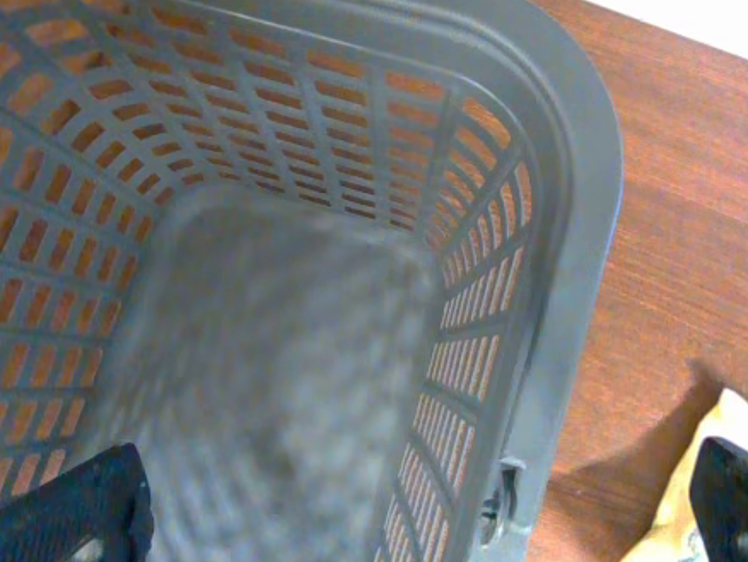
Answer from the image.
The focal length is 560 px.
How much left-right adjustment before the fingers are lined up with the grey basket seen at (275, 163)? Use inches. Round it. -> I'd say 4 inches to the left.
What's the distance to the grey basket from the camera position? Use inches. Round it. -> Somewhere near 15 inches.
